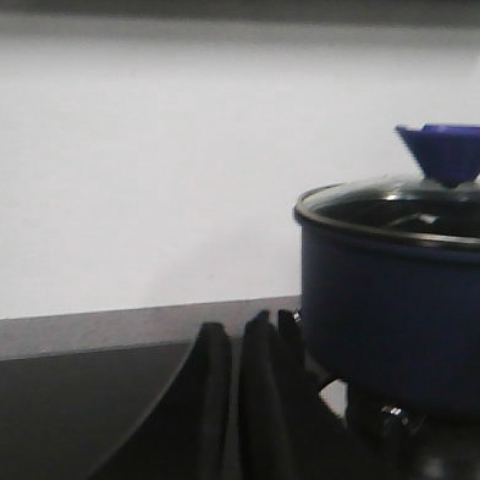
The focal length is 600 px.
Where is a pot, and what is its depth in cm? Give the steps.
Pixel: (462, 297)
Edges: (457, 126), (464, 417)
Span in pixels = sqrt((464 - 457)^2 + (417 - 126)^2) = 291 px
Actual span: about 13.9 cm
Depth = focal length * actual span / span in pixels = 600 * 13.9 / 291 = 28.7 cm
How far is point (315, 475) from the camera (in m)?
0.067
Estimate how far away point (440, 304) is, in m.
0.267
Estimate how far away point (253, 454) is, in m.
0.089
